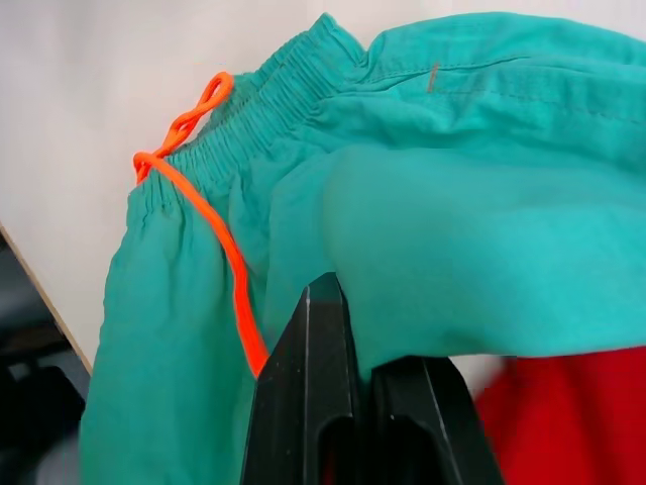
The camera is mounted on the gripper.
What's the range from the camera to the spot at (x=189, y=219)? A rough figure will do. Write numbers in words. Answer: Seventeen centimetres.
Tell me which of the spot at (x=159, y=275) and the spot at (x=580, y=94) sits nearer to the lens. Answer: The spot at (x=580, y=94).
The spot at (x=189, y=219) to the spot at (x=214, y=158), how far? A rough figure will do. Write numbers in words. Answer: Three centimetres.
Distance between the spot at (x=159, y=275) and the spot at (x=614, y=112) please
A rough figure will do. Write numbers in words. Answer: Seventeen centimetres.
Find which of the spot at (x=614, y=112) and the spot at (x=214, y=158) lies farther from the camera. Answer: The spot at (x=214, y=158).
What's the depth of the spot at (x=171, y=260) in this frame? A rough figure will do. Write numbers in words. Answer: Sixteen centimetres.
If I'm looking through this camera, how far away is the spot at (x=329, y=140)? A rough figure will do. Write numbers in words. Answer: Sixteen centimetres.
